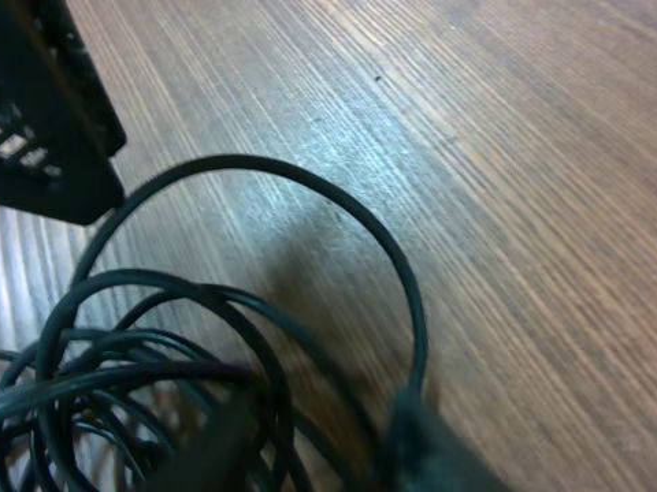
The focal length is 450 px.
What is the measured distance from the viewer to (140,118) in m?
0.21

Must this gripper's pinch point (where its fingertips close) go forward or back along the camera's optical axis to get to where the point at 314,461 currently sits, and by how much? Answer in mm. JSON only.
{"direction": "forward", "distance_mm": 37}

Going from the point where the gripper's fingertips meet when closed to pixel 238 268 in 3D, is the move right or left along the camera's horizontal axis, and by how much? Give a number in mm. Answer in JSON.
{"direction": "left", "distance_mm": 33}

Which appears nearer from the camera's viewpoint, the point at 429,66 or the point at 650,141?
the point at 650,141

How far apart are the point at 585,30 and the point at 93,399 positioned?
0.781 feet

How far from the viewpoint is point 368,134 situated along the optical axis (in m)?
0.18

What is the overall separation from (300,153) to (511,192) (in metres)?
0.08

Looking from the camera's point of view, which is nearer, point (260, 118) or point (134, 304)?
point (134, 304)

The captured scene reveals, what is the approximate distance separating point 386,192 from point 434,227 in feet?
0.08

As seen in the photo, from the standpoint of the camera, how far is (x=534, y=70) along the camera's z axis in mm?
186

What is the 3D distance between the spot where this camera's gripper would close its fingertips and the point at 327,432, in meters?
0.05

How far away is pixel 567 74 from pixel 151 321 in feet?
0.63

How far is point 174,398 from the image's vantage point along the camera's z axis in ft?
0.48

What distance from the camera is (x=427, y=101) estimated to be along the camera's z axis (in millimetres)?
187

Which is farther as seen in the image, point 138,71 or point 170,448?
point 138,71

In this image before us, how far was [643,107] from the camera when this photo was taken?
0.554 feet

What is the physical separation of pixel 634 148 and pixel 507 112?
4.7cm

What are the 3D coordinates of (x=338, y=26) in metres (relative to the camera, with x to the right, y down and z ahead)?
(0.005, -0.109, 0.219)

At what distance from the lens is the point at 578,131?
0.17 meters

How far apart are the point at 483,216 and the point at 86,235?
0.16 metres

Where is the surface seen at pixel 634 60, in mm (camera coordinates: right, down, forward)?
(125, -76, 180)

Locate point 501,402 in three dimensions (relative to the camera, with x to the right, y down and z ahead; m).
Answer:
(0.051, 0.046, 0.131)

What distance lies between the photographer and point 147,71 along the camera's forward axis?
227mm

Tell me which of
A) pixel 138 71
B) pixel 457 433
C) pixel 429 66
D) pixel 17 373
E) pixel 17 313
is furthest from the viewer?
pixel 138 71

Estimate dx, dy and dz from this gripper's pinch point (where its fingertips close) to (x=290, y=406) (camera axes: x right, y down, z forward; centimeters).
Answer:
(-1.1, 1.5, 4.1)

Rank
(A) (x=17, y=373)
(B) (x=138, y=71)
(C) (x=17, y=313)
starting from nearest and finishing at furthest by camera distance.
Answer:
(A) (x=17, y=373) < (C) (x=17, y=313) < (B) (x=138, y=71)

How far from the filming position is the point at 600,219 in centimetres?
15.1
